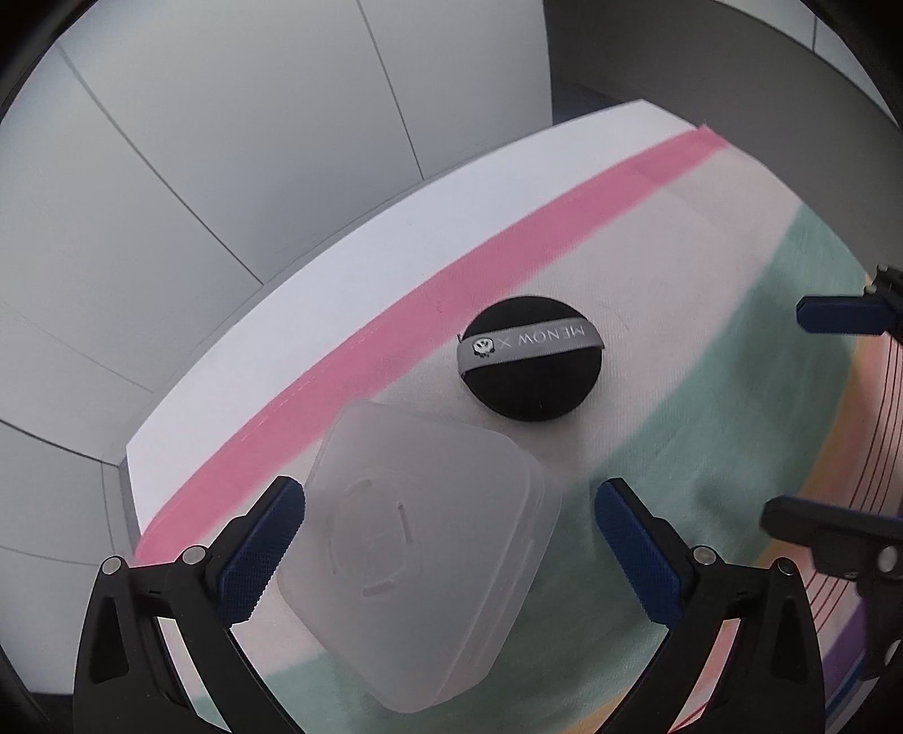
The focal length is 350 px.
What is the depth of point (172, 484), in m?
0.156
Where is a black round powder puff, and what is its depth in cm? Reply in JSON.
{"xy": [531, 362], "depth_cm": 12.4}
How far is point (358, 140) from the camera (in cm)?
58.2
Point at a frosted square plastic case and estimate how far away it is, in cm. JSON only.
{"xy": [418, 565], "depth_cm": 11.6}
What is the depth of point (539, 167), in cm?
18.3
